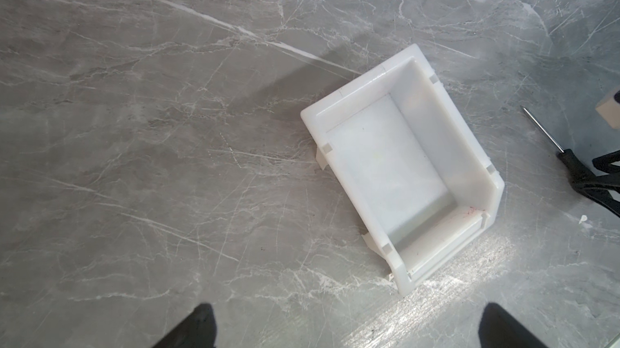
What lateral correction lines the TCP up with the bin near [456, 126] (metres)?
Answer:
right 0.095
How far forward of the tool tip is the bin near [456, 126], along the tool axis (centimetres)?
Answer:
16.7
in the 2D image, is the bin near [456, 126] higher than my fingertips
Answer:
yes
